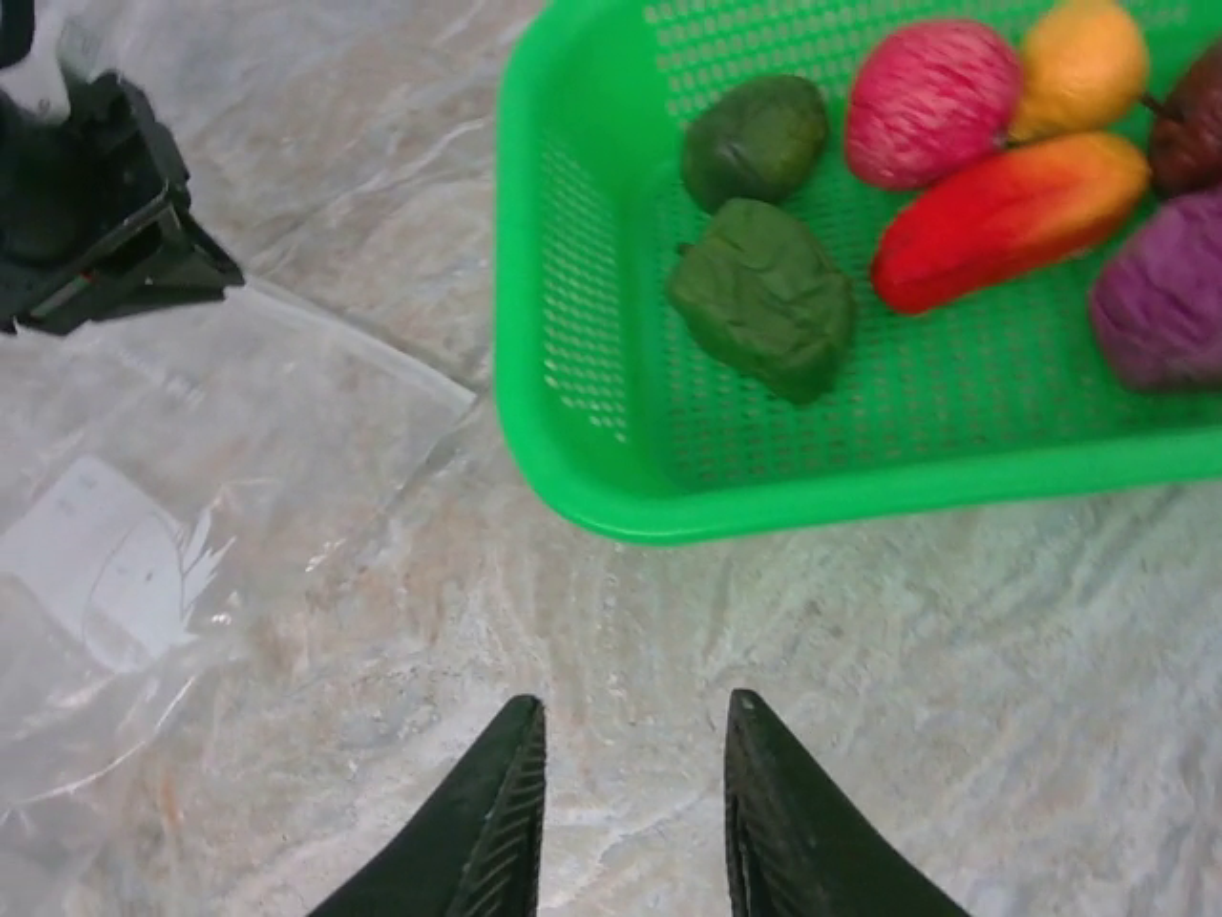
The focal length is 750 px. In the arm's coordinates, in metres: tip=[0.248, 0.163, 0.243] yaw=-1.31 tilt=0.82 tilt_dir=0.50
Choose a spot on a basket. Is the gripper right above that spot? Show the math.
Basket: pixel (592, 363)
Going straight down, the gripper lands at: (773, 726)
Offset right in the image ≈ -0.065 m
Offset up in the image ≈ 0.151 m
Image right, in the arm's axes = (cos(yaw), sin(yaw)) = (cos(-1.31), sin(-1.31)) = (0.258, -0.966)
Image up, in the arm's axes = (-sin(yaw), cos(yaw)) = (0.966, 0.258)
Move = offset right * image right + offset up * image up = -0.065 * (0.258, -0.966) + 0.151 * (0.966, 0.258) = (0.129, 0.102) m
New position = tip + move = (0.248, 0.163) + (0.129, 0.102) = (0.377, 0.265) m
Distance to move = sqrt(0.129^2 + 0.102^2) = 0.164 m
Lined up (within 0.02 m)? 0.164 >= 0.02, so no
